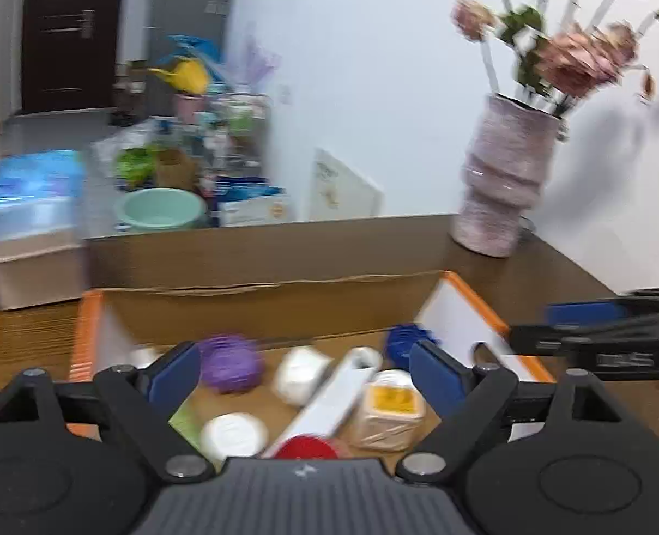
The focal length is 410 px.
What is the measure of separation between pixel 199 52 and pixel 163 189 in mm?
895

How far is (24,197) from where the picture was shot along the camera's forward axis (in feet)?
0.885

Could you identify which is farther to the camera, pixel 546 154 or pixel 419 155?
pixel 419 155

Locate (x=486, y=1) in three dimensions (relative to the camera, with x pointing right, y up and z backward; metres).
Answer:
(0.379, 0.614, -0.755)

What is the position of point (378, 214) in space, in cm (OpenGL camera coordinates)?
(15.0, 16.0, -123.4)

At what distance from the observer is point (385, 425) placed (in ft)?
0.869

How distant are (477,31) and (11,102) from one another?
4.524 metres

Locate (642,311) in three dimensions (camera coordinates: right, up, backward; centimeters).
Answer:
(20.7, -3.2, -20.9)

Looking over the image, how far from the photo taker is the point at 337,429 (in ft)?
0.980

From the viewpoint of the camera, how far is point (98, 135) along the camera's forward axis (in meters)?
3.004

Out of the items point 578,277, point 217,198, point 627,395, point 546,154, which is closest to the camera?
point 627,395

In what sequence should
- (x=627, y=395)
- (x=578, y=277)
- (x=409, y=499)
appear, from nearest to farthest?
1. (x=409, y=499)
2. (x=627, y=395)
3. (x=578, y=277)

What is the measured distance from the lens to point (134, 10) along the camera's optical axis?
3.273 m

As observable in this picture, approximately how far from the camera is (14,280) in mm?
295

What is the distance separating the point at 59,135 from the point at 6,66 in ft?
3.672

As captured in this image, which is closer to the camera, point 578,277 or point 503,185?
point 503,185

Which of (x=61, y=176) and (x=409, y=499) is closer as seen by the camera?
(x=409, y=499)

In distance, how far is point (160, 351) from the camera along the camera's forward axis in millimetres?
320

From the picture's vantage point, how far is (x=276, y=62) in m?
1.774

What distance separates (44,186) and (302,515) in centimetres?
35.5

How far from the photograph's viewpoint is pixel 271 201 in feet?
5.649

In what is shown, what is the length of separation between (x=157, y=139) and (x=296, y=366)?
2.449 m

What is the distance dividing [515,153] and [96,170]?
8.954ft
